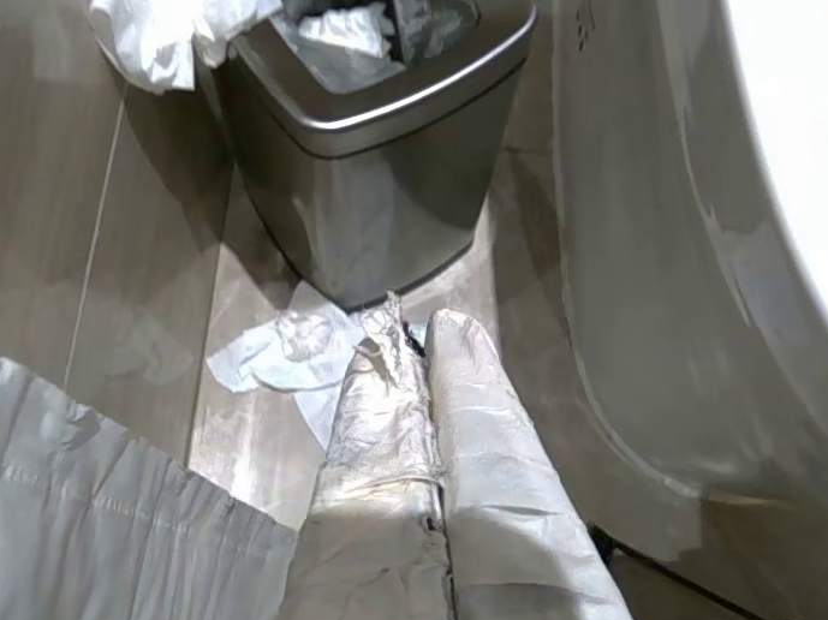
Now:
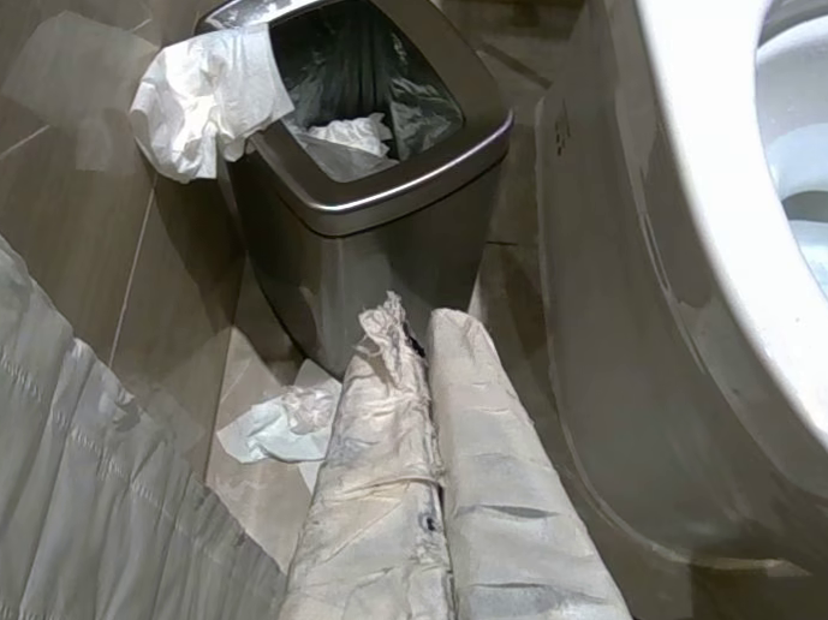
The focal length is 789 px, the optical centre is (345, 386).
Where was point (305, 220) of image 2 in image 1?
[296, 137]
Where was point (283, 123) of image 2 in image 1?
[270, 21]
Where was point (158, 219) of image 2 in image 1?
[130, 133]
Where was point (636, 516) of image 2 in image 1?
[649, 449]
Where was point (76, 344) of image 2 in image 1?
[1, 366]
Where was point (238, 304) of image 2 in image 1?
[226, 218]
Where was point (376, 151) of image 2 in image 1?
[377, 51]
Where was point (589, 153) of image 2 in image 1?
[618, 50]
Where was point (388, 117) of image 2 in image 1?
[391, 8]
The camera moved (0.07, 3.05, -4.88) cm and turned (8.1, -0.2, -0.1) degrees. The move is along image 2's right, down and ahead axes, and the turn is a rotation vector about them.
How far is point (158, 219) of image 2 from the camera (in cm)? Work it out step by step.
In image 1: (130, 133)
Lens distortion: small
With the camera's turn undone = (130, 133) rotated by (-8.1, 0.2, 0.1) degrees = (141, 251)
Parallax in y = 251 - 219 = 32 px
Pixels from centre = 251 - 386 = -135 px
Depth = (focal length * move down - pixels from centre * move ahead) / parallax = (789 * 3.05 - (-135) * (-4.88)) / 32 = (2406.45 - 658.8) / 32 = 1747.65 / 32 = 54.6 cm
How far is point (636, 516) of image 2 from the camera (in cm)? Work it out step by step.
In image 1: (649, 449)
Lens distortion: small
With the camera's turn undone = (649, 449) rotated by (-8.1, 0.2, 0.1) degrees = (659, 564)
Parallax in y = 564 - 516 = 48 px
Pixels from centre = 564 - 386 = 178 px
Depth = (focal length * move down - pixels from centre * move ahead) / parallax = (789 * 3.05 - 178 * (-4.88)) / 48 = (2406.45 - (-868.64)) / 48 = 3275.09 / 48 = 68.2 cm
